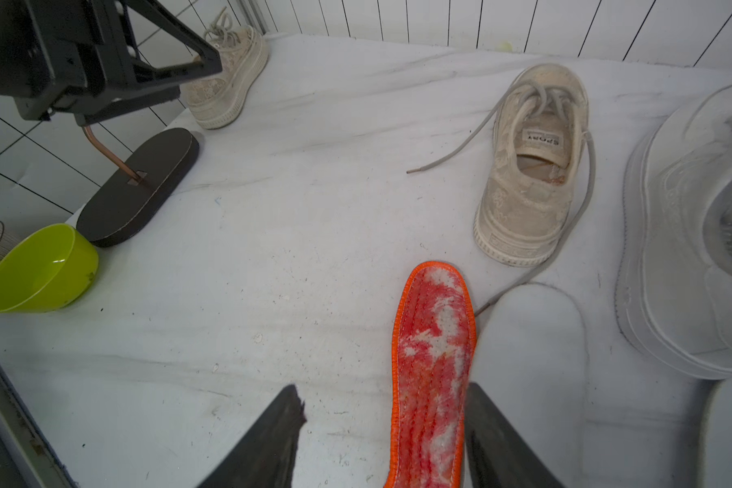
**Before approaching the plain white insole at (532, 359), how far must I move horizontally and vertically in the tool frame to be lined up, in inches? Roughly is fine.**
right: 5 / down: 4

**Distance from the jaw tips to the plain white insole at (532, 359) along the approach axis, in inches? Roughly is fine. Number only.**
4

